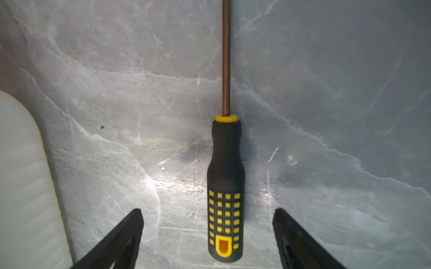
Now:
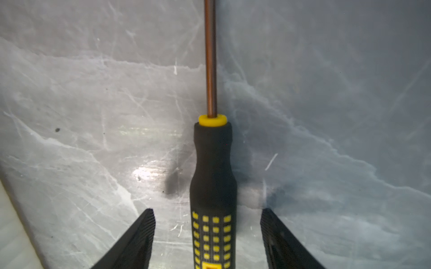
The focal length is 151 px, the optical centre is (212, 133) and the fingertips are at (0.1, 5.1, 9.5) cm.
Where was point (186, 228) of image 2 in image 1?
[201, 215]
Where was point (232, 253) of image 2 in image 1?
[240, 229]
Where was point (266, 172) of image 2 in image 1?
[269, 164]
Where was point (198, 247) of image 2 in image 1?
[213, 221]
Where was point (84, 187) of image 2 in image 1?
[117, 176]
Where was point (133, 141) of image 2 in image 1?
[161, 137]
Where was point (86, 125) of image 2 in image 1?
[125, 124]
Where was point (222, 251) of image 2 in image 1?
[232, 225]
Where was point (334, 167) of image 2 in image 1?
[325, 159]
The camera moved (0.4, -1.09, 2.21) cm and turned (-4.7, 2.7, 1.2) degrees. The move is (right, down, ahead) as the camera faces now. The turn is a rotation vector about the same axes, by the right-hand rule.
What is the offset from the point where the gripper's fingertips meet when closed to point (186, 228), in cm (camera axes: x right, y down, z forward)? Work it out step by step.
Same point in image 1: (201, 215)
Lens distortion: small
Without the rotation = (201, 215) rotated by (4.7, -2.7, -1.2) degrees = (196, 200)
Parallax in y = 200 - 228 = -28 px
Pixels from centre = 200 - 133 = 67 px
Depth = (focal length * move down - pixels from centre * move ahead) / parallax = (151 * (-1.09) - 67 * 2.21) / (-28) = (-164.59 - 148.07) / (-28) = -312.66 / (-28) = 11.2 cm
Right of the camera ≈ -1.9 cm
Down from the camera ≈ 6.6 cm
Offset = (right, down, depth) - fingertips = (-1.9, 6.6, 11.2) - (0.1, 5.1, 9.5) = (-2.0, 1.5, 1.7) cm
Between the fingers? no
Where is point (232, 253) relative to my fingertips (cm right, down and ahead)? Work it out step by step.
Same point in image 1: (240, 229)
Lens distortion: small
Without the rotation = (240, 229) rotated by (4.7, -2.7, -1.2) degrees = (233, 211)
Parallax in y = 211 - 253 = -42 px
Pixels from centre = 211 - 133 = 78 px
Depth = (focal length * move down - pixels from centre * move ahead) / parallax = (151 * (-1.09) - 78 * 2.21) / (-42) = (-164.59 - 172.38) / (-42) = -336.97 / (-42) = 8.0 cm
Right of the camera ≈ 1.1 cm
Down from the camera ≈ 6.0 cm
Offset = (right, down, depth) - fingertips = (1.1, 6.0, 8.0) - (0.1, 5.1, 9.5) = (1.0, 0.9, -1.5) cm
Between the fingers? yes
